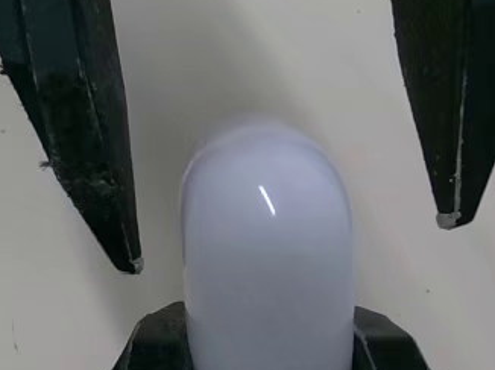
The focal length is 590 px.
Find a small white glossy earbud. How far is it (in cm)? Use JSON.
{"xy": [269, 281], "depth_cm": 6.8}
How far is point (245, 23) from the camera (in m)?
0.264
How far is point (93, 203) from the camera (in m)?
0.078
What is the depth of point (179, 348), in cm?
7.4
